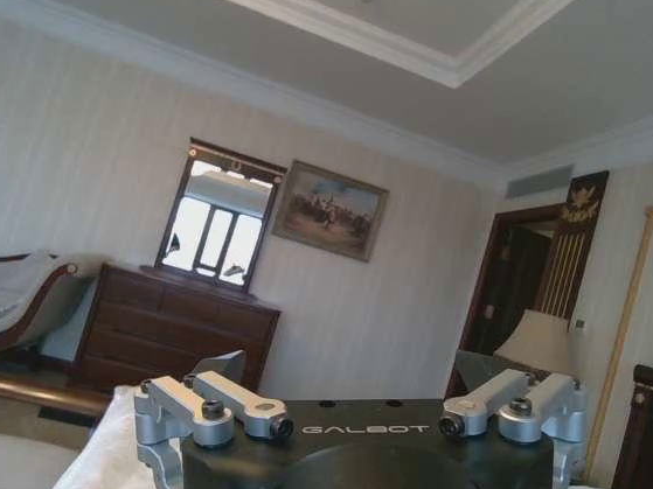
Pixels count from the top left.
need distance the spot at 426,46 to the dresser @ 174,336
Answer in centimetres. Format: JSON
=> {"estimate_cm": 233.2}
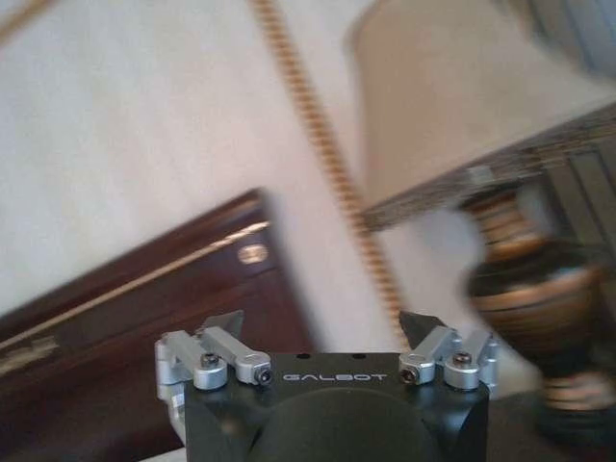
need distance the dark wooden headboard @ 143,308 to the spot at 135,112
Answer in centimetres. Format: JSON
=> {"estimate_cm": 55.2}
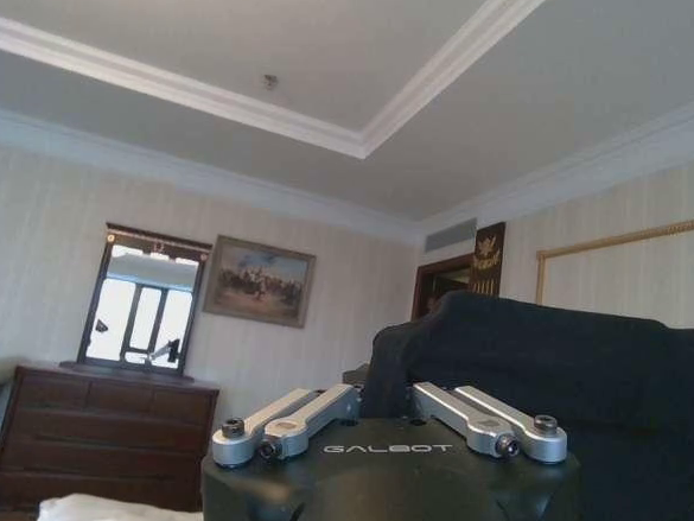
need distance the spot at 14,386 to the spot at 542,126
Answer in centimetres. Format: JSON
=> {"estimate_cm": 323.7}
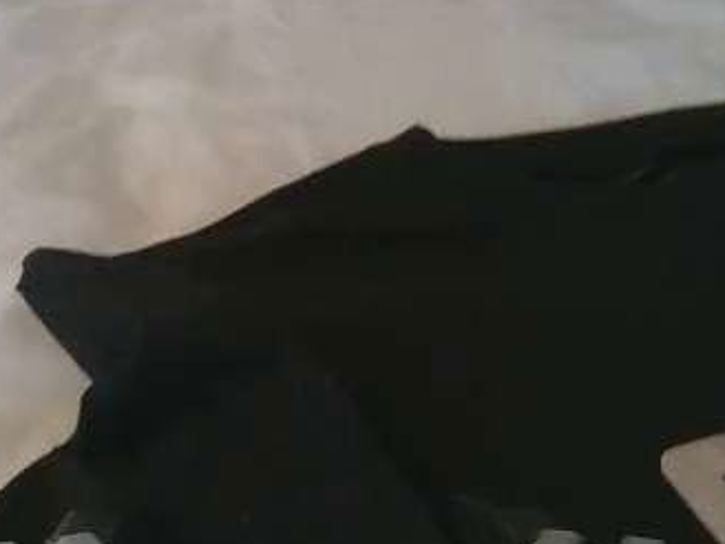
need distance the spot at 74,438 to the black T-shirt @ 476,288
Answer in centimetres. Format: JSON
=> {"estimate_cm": 15.0}
